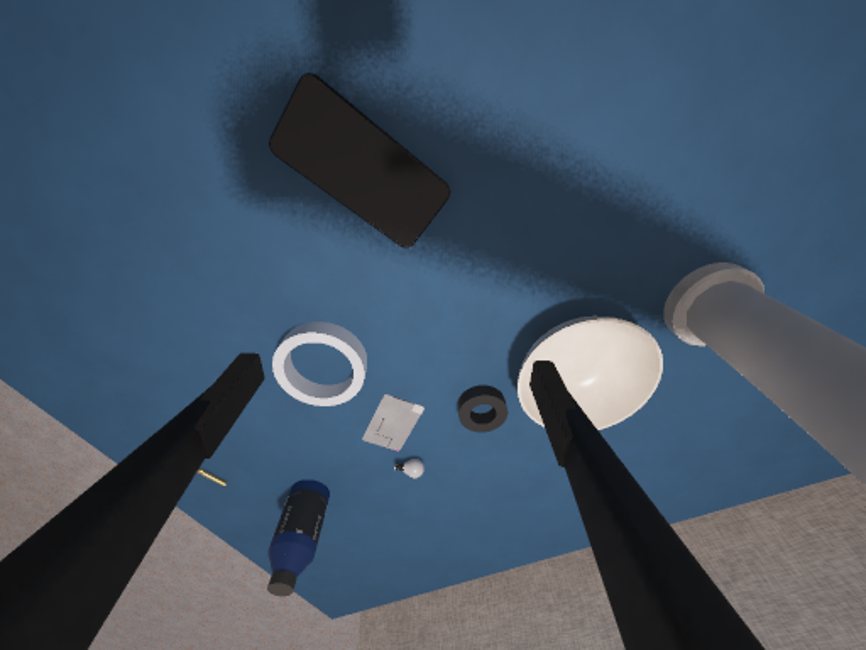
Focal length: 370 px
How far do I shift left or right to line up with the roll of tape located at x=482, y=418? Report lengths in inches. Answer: I'd say 2.8 in right.
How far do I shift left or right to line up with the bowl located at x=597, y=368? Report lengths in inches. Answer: I'd say 8.0 in right.
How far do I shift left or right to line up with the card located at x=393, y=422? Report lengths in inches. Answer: I'd say 1.6 in left.
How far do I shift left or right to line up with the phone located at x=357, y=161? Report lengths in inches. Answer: I'd say 2.2 in left.
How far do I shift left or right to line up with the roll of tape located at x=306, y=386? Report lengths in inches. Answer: I'd say 5.4 in left.
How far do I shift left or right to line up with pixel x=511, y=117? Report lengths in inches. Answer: I'd say 3.0 in right.
